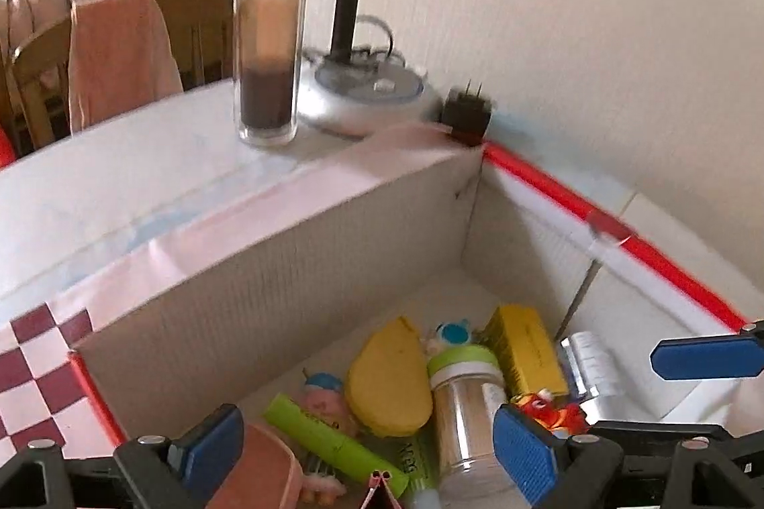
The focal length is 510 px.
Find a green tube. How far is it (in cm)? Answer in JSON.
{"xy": [342, 452], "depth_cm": 23.8}
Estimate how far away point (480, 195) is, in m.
0.339
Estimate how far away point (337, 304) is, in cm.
30.8
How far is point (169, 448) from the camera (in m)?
0.102
